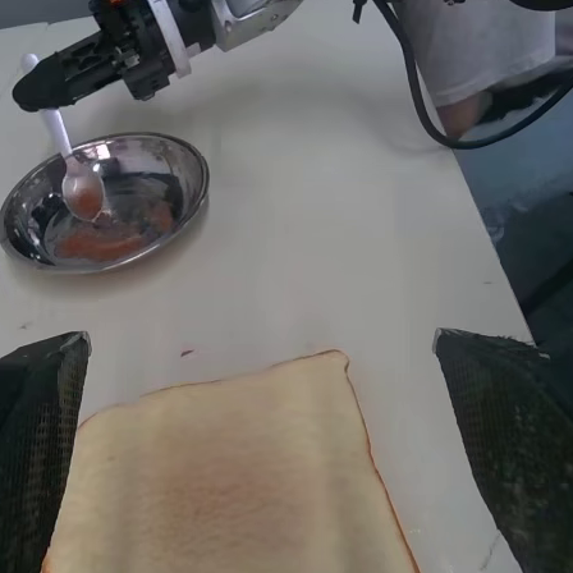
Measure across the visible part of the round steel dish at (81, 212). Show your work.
True size ≈ 13.6 cm
Endpoints: (1, 241), (207, 167)
Size in the image = √((207 - 1)² + (241 - 167)²) = 219 px
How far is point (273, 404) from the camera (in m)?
0.228
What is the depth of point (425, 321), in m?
0.247
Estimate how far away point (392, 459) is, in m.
0.206
